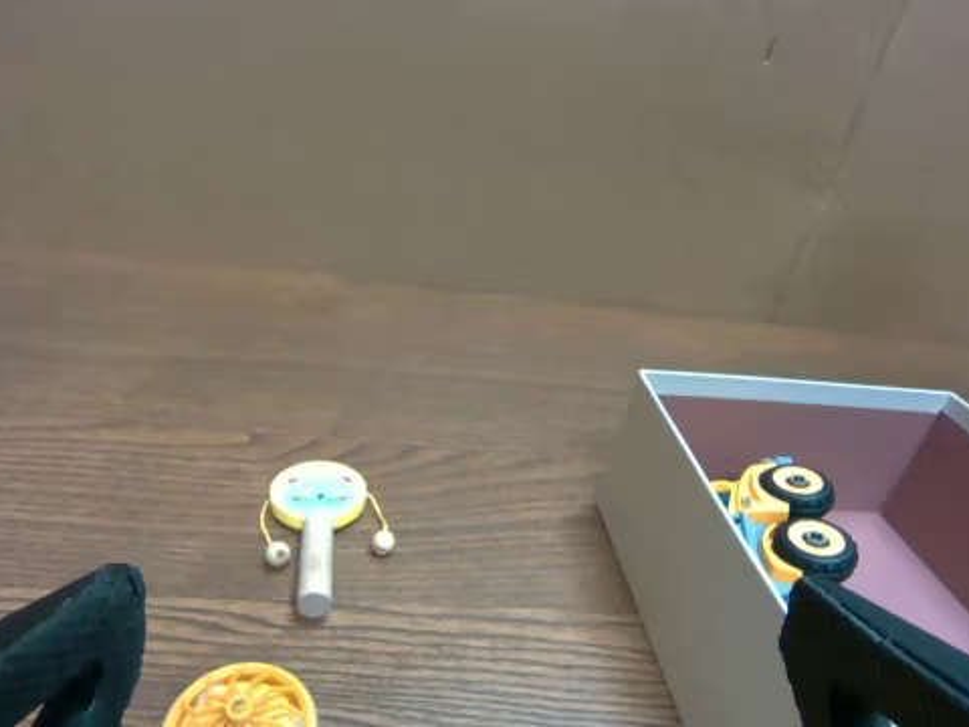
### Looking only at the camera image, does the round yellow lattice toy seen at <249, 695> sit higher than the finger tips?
no

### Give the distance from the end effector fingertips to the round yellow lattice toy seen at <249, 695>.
17.3cm

